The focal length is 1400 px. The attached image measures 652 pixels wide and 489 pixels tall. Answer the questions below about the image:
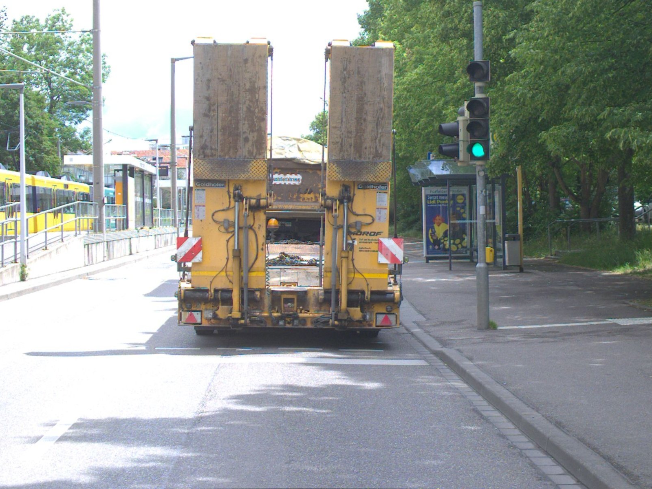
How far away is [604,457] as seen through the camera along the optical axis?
844cm

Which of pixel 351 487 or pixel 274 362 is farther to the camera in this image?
pixel 274 362

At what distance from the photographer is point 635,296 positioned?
73.9ft

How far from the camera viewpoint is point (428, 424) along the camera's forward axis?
10.4 metres

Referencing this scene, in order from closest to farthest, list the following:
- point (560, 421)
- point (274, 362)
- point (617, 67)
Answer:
point (560, 421), point (274, 362), point (617, 67)

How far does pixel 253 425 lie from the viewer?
33.1ft

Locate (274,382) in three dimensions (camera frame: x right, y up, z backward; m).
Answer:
(-0.47, -1.25, -12.73)

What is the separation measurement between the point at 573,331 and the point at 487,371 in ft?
15.2

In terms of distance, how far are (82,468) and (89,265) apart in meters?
28.8

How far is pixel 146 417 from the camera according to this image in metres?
10.5

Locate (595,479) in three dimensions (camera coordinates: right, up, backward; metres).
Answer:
(1.53, -1.33, -7.99)

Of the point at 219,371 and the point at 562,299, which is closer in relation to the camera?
the point at 219,371

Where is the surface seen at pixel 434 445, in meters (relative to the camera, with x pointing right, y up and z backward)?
(0.73, -1.35, -9.49)

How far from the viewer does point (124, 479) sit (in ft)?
26.5

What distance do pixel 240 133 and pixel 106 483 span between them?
7668 millimetres

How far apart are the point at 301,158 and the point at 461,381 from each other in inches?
531

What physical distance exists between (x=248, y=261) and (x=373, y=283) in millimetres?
2693

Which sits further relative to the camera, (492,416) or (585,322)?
(585,322)

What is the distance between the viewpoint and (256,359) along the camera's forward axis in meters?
14.8

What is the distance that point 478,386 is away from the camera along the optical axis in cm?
1285

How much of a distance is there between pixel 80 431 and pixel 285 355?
563 cm

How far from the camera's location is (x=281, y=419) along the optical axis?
1042 centimetres

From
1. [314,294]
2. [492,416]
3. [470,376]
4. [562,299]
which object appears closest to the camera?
[492,416]
